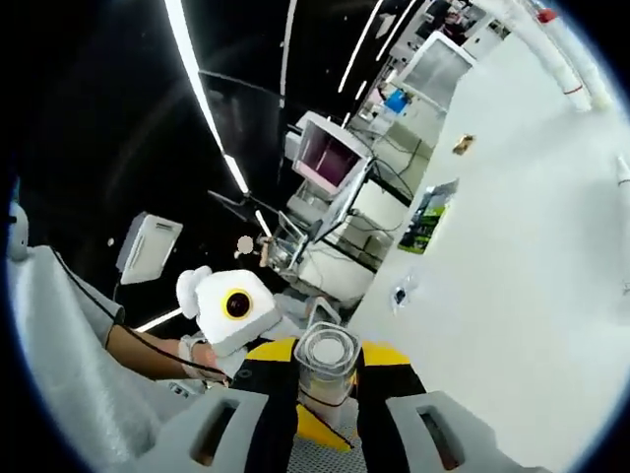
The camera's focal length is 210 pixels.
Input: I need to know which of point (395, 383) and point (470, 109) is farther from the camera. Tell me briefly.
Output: Point (470, 109) is further.
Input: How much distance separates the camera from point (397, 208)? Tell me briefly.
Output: 1.96 m, roughly.
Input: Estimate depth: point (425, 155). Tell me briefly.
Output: It's about 2.74 m away.
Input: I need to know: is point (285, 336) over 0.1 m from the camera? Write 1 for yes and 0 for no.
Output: 1
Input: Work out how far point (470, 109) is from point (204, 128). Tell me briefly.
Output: Roughly 2.78 m in a straight line.
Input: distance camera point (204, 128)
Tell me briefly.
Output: It's about 1.99 m away.
